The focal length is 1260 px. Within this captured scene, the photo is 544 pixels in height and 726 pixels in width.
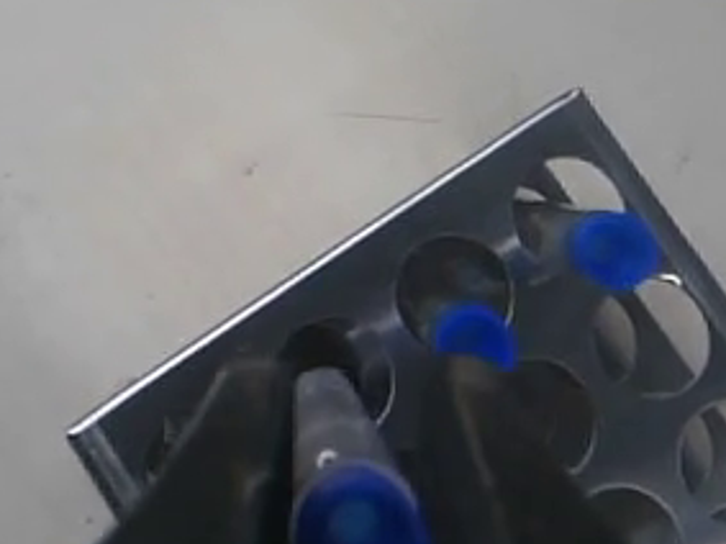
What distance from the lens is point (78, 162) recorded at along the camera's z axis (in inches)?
11.46

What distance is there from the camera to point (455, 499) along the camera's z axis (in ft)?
0.315

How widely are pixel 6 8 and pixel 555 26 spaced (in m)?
0.132

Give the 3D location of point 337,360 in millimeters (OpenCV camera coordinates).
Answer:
(-4, 15, 215)

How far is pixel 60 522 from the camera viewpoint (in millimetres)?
286

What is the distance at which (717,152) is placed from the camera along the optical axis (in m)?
0.311

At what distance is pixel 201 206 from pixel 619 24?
113 millimetres

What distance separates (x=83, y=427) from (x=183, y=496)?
120 millimetres

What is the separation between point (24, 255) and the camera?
0.288m

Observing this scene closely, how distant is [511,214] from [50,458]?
12.6 centimetres

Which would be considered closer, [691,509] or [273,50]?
[691,509]

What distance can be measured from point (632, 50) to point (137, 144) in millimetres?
123

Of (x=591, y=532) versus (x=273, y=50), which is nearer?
(x=591, y=532)

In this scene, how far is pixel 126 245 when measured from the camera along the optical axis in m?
0.291

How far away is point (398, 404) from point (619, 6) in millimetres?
142

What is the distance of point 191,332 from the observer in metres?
0.292

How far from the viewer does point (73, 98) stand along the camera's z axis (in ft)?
0.958

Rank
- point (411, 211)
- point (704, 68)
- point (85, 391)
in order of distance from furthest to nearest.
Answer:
point (704, 68), point (85, 391), point (411, 211)

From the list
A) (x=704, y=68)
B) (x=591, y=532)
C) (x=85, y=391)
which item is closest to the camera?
(x=591, y=532)

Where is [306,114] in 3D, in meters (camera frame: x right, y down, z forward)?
(-0.013, -0.037, 0.299)

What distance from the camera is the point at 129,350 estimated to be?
290mm

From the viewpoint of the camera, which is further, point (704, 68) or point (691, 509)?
point (704, 68)

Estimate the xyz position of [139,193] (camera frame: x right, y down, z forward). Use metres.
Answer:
(-0.052, -0.018, 0.292)
